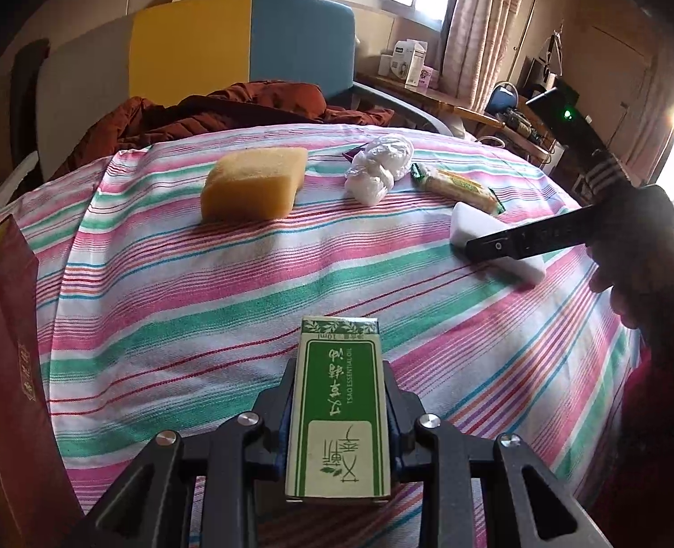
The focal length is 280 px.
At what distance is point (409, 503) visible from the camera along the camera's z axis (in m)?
0.08

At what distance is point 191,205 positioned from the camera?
189mm

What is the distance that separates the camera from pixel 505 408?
11.5cm

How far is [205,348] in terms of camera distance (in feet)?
0.38

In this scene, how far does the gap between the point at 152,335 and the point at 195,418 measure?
1.95 inches

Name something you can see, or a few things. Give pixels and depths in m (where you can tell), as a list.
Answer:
- striped cloth (165,296): 0.130 m
- dark red box (13,341)
- block (474,220): 0.215 m
- rust-coloured jacket (232,113): 0.386 m

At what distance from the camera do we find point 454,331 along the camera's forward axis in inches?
5.86

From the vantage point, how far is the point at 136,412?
86 millimetres

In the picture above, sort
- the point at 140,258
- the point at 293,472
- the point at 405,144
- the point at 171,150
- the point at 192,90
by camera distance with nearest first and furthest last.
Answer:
the point at 293,472 < the point at 140,258 < the point at 405,144 < the point at 171,150 < the point at 192,90

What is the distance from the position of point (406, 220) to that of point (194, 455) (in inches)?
8.44

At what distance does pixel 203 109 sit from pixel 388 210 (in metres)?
0.39

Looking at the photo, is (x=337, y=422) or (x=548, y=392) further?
(x=548, y=392)

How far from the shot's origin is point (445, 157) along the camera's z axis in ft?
1.22

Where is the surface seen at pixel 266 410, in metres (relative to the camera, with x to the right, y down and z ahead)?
(-0.023, 0.043, 0.078)

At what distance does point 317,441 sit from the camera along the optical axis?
7.2 centimetres

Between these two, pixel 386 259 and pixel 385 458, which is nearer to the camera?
pixel 385 458

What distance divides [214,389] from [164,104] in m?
0.86

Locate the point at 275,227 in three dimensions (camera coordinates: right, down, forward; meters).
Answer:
(-0.042, -0.032, 0.182)
